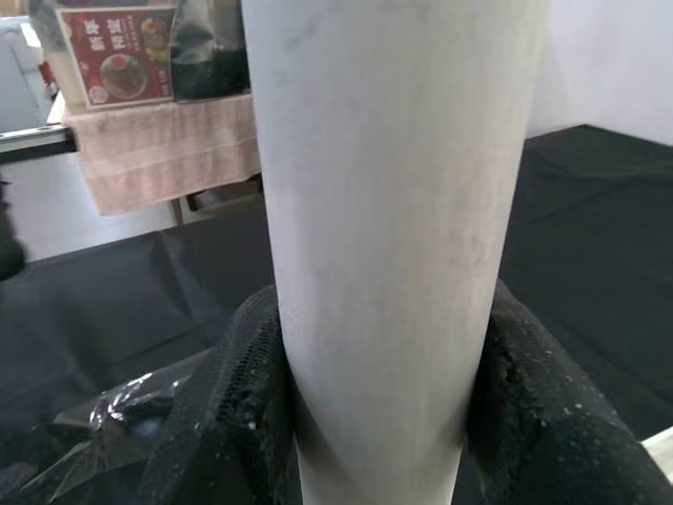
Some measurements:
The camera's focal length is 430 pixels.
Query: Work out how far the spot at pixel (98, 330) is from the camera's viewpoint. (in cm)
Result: It's about 33.0 cm away.
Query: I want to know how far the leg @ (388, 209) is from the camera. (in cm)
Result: Somewhere near 5.2 cm.
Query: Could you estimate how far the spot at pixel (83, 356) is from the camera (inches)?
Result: Depth: 12.1 in.
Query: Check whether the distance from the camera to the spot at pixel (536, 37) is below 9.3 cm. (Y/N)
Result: Y.
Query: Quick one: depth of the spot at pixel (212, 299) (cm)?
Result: About 36.3 cm from the camera.
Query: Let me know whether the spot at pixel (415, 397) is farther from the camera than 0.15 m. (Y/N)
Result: N.
